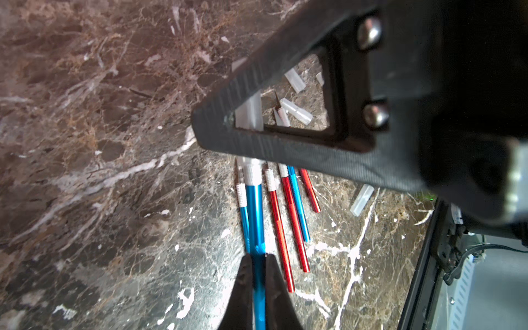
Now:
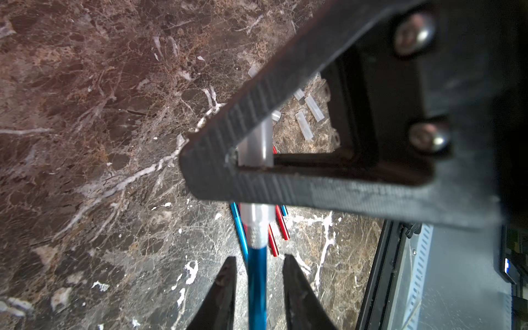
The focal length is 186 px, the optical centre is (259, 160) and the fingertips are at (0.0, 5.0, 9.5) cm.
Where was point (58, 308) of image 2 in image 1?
out of view
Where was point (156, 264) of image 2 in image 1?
[142, 289]
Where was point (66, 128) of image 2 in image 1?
[50, 101]
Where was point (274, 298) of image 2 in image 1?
out of view
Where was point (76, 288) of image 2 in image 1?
[31, 312]
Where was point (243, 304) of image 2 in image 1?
out of view
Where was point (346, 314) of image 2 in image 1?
out of view
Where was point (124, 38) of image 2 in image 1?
[137, 3]
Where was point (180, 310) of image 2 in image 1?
out of view
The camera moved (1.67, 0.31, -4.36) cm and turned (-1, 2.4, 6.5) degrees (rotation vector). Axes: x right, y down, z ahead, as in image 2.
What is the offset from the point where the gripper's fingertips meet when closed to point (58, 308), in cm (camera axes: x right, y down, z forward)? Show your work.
In image 1: out of view, so can't triangulate
Depth: about 15.1 cm
Right of the camera: about -16.4 cm
Down from the camera: about 11.4 cm
From the fingertips = (right, down, depth) - fingertips = (-16.4, 11.4, 15.1) - (0.0, 5.0, 9.5) = (-16.4, 6.4, 5.6) cm
Would the fingertips close on that exact spot? no
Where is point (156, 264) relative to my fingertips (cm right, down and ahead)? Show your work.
In image 1: (142, 289)
Lens distortion: small
With the camera's turn undone = (142, 289) rotated by (1, -2.4, -6.5) degrees = (148, 300)
Shift in y = 300 - 264 = 36 px
Pixels from centre = 300 - 160 = 140 px
Depth = (focal length * move down - pixels from centre * move ahead) / shift = (186 * 0.31 - 140 * (-4.36)) / 36 = (57.66 - (-610.4)) / 36 = 668.06 / 36 = 18.6 cm
Right of the camera: about -10.3 cm
Down from the camera: about 9.8 cm
From the fingertips = (right, down, depth) - fingertips = (-10.3, 9.8, 18.6) - (0.0, 5.0, 9.5) = (-10.3, 4.8, 9.1) cm
Would the fingertips close on that exact spot? no
